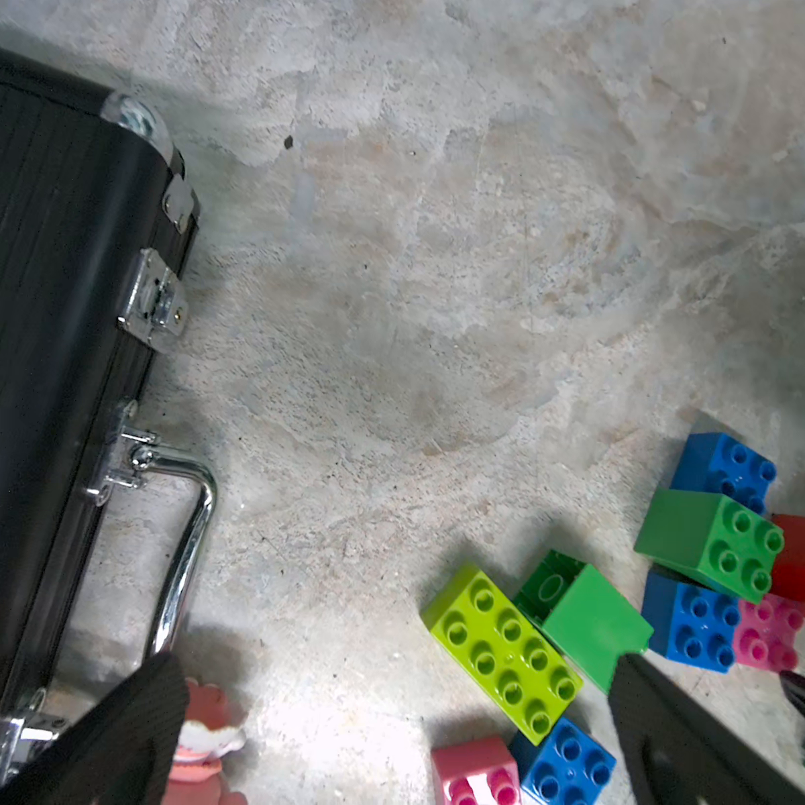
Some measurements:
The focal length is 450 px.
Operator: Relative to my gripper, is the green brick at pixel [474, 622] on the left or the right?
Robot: right
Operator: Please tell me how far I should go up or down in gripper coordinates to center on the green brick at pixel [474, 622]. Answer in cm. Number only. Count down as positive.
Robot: 6.6
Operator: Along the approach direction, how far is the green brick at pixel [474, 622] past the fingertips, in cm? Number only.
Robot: 6.5
